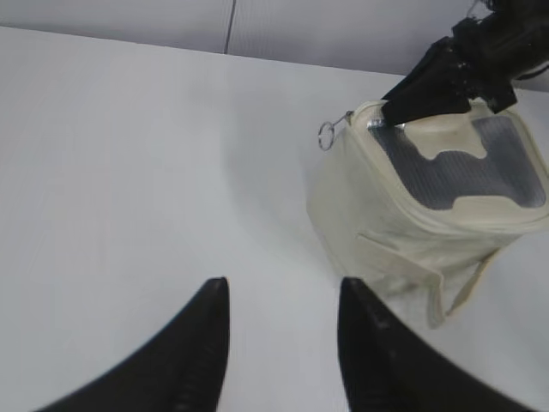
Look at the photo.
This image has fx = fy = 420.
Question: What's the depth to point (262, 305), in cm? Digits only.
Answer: 38.9

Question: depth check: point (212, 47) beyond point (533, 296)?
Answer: yes

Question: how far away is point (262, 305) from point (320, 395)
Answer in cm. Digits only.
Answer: 8.8

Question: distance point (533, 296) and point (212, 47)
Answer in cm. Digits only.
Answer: 53.1

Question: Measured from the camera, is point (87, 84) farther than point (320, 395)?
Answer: yes

